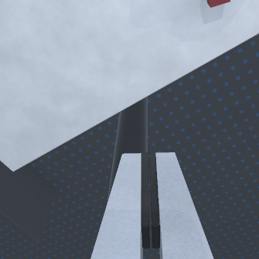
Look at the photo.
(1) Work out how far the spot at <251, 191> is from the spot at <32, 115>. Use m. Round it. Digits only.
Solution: 1.51
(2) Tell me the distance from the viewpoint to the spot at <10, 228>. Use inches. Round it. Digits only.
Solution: 80
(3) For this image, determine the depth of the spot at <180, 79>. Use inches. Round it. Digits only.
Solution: 54
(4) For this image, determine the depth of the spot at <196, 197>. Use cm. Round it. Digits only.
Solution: 179
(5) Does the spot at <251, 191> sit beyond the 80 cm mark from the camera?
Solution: Yes.
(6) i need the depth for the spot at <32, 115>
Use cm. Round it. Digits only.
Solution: 55
